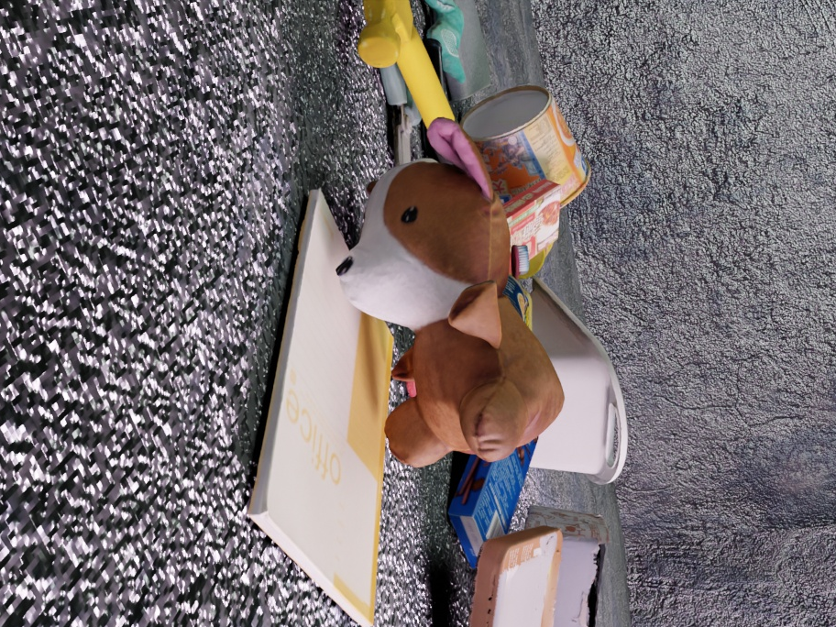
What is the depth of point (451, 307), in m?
0.450
